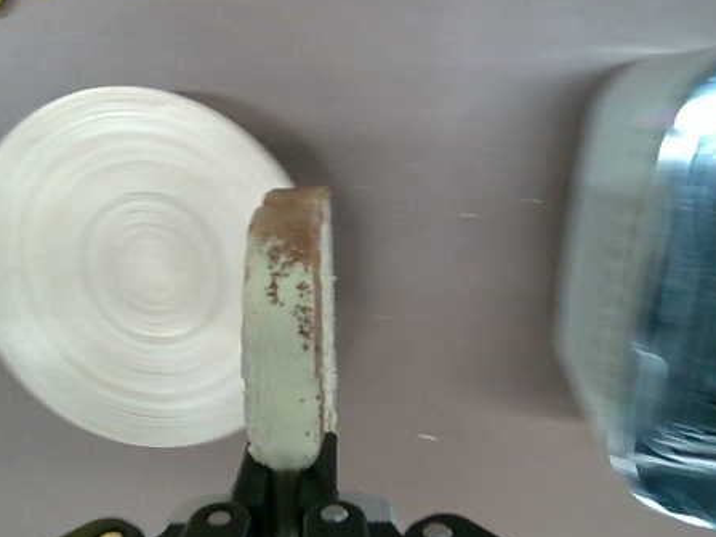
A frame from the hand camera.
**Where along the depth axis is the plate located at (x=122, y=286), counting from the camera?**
About 52.0 centimeters.

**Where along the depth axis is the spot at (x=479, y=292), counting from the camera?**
About 50.3 centimeters.

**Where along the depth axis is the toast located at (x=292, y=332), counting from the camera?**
About 12.6 centimeters.

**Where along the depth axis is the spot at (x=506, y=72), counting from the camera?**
About 45.5 centimeters.

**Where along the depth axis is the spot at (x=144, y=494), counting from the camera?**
About 60.4 centimeters.

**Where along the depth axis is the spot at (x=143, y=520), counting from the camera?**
About 61.3 centimeters.

